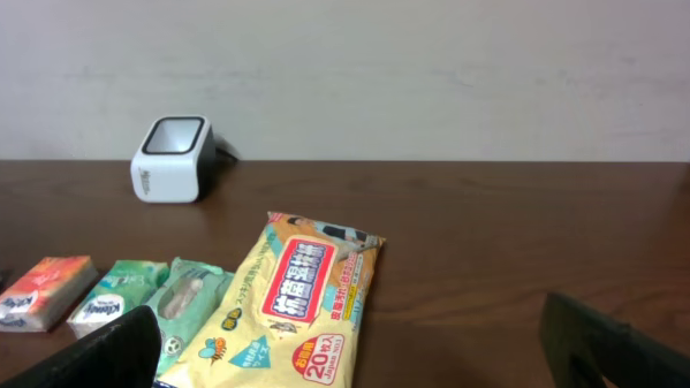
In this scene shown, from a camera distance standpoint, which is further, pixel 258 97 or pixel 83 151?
pixel 83 151

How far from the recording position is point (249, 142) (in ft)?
1.988

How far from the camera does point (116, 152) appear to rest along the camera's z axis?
2.038ft

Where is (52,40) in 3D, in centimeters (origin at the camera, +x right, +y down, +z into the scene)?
(-42.8, -22.4, 54.0)

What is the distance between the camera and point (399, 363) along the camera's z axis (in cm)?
28.3

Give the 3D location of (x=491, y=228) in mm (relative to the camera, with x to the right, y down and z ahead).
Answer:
(172, 41, 441)

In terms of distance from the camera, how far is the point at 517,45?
0.524 metres

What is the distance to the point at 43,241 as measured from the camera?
427 mm

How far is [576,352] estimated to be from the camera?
8.1 centimetres

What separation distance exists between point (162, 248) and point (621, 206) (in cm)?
56.8

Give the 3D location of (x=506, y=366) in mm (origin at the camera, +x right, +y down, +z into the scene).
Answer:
(122, 130, 280)

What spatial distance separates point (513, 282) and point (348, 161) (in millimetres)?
327

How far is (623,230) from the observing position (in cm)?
43.4

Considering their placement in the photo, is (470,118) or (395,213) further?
(470,118)

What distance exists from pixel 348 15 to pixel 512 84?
257 mm

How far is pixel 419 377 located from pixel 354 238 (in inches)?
5.52

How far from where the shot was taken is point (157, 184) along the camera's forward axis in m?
0.480

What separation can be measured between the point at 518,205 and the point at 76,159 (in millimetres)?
707

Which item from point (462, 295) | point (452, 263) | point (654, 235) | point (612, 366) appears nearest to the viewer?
point (612, 366)

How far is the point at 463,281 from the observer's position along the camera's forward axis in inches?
14.30

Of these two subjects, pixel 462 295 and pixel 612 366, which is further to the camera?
pixel 462 295

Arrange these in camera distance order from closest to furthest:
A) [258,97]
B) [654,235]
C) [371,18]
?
[654,235], [371,18], [258,97]

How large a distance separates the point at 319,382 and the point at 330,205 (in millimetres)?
275
